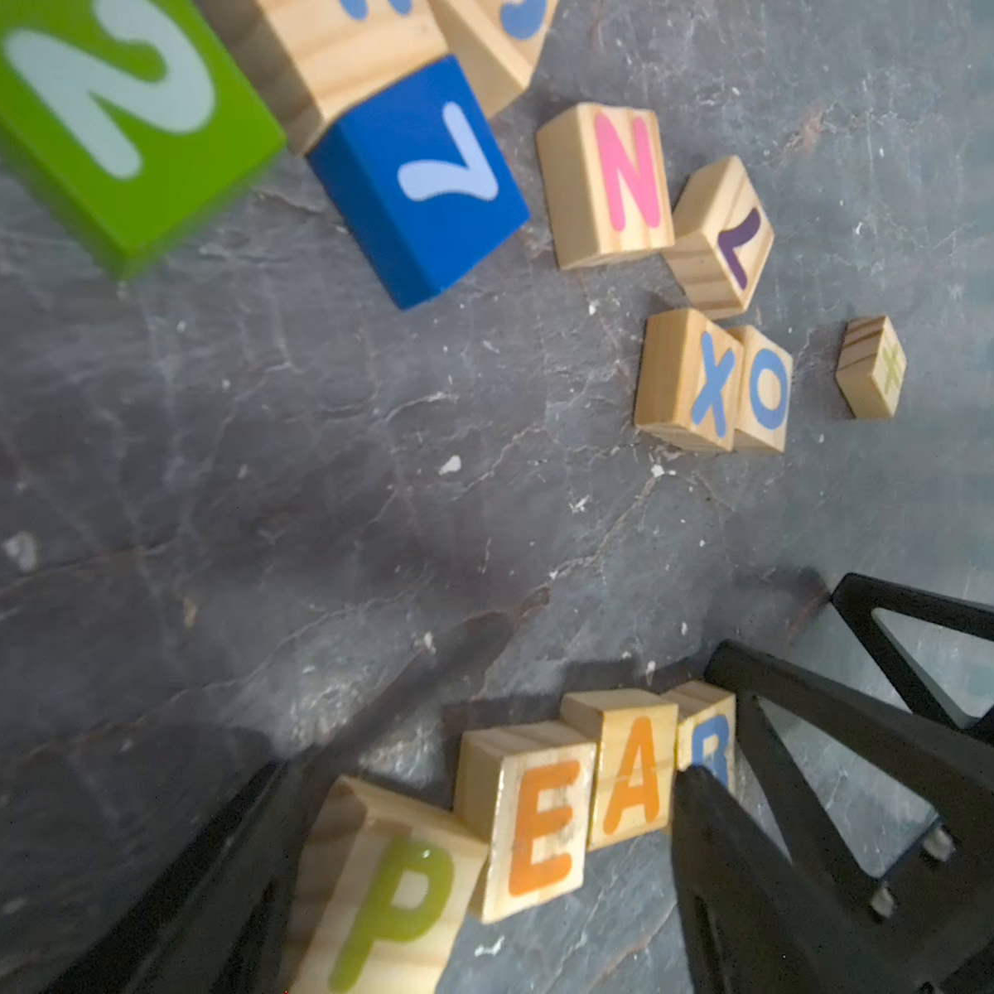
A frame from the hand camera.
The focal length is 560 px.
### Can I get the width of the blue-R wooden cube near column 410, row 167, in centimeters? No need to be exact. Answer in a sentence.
The blue-R wooden cube near column 410, row 167 has a width of 3 centimeters.

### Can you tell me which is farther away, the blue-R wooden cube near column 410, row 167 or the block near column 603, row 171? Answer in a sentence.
Of the two, the blue-R wooden cube near column 410, row 167 and the block near column 603, row 171, the farther is the block.

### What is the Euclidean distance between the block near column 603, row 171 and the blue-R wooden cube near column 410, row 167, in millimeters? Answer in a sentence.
The Euclidean distance from the block near column 603, row 171 to the blue-R wooden cube near column 410, row 167 measures 52 millimeters.

